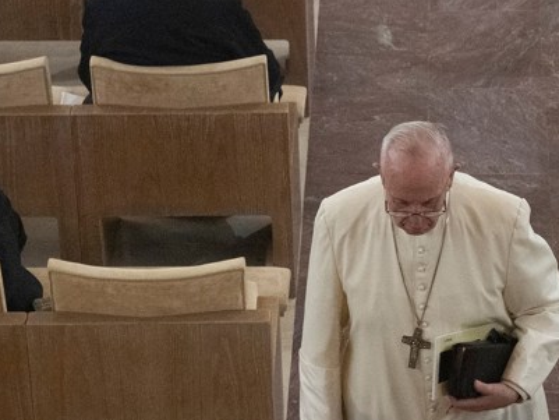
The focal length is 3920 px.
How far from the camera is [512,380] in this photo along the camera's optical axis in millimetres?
8229

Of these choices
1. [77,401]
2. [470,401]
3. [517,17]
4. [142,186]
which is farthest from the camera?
[517,17]

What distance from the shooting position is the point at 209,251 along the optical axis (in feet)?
40.9

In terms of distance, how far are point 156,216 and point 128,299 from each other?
114 inches

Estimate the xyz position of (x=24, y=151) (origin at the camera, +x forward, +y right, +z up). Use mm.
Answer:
(11701, -759, 174)

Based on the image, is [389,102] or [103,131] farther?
[389,102]

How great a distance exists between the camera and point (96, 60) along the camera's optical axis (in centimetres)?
1155

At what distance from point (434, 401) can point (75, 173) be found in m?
3.60

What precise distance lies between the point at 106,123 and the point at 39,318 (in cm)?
185

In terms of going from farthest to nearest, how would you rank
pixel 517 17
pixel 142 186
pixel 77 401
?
pixel 517 17 > pixel 142 186 > pixel 77 401

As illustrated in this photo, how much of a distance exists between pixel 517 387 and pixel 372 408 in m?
0.34

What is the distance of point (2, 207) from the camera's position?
1037 centimetres

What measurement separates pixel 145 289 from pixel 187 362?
0.25 meters

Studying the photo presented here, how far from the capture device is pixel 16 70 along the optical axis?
38.0 ft

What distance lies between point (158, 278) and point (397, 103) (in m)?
4.22

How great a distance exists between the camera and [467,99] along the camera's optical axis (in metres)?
13.8

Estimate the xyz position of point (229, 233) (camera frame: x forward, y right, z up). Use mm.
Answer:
(12615, -161, -76)

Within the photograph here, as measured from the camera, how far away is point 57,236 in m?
12.6

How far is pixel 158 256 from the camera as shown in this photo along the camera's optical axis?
491 inches

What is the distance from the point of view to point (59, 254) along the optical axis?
40.3 feet

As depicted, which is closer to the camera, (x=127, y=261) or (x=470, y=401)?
(x=470, y=401)

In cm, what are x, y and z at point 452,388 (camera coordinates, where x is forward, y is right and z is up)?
(825, 36, -38)
